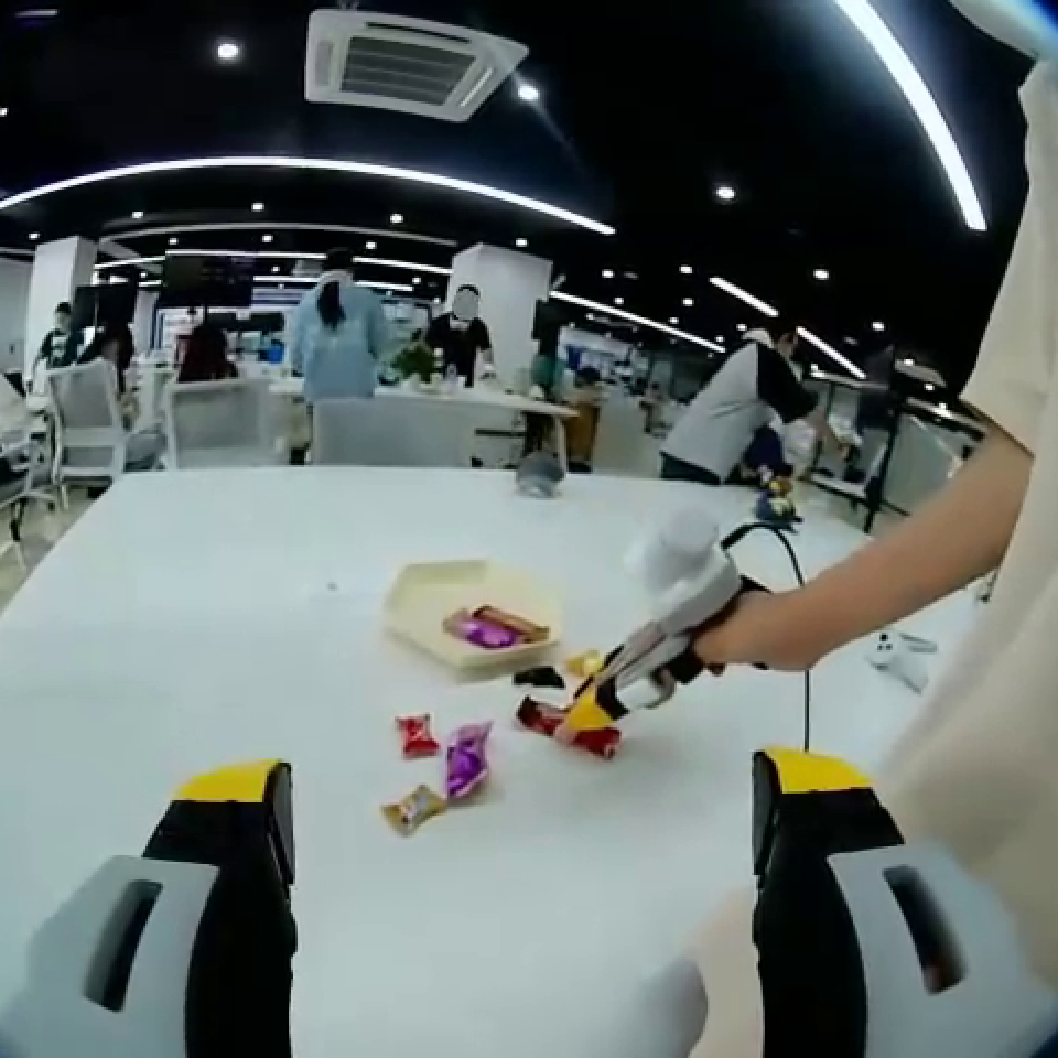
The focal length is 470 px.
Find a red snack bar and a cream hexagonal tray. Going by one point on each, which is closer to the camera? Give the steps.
Red snack bar: at (541, 717), depth ≈ 40.1 cm
Cream hexagonal tray: at (428, 594), depth ≈ 57.6 cm
Depths: 40.1 < 57.6
Closer: red snack bar
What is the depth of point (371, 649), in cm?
46.4
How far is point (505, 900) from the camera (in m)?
0.235
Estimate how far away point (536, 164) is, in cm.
315.6
